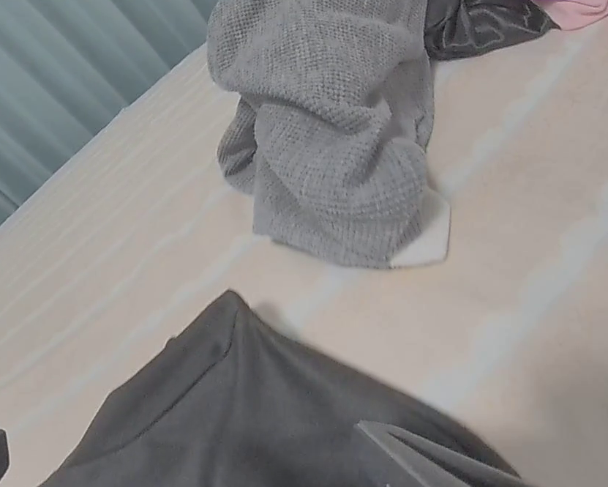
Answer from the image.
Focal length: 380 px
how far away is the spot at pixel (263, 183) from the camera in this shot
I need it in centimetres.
about 21.4 cm
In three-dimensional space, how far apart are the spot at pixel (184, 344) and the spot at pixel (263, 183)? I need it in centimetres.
about 9.8 cm
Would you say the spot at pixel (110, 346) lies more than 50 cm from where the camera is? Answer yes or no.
no
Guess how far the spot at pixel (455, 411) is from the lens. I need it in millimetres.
about 132 mm
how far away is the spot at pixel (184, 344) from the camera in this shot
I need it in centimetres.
about 17.8 cm
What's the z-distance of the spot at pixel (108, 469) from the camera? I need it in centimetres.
about 15.2 cm
